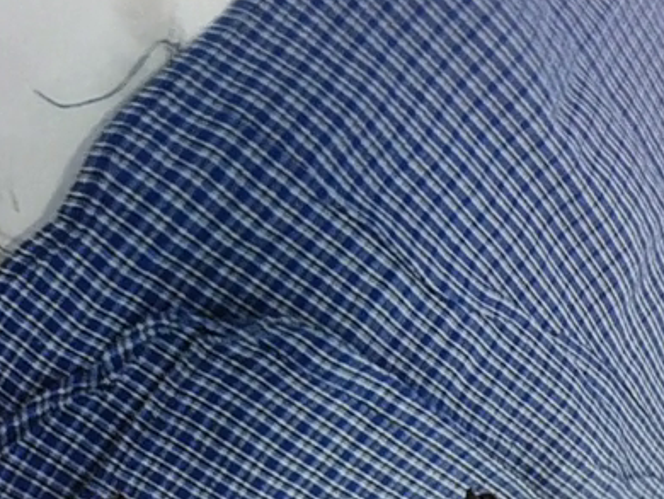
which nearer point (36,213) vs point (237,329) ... point (36,213)
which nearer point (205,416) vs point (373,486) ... point (205,416)
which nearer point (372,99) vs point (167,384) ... point (167,384)
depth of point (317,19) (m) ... 0.165
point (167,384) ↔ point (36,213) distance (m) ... 0.058
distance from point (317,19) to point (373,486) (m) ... 0.149
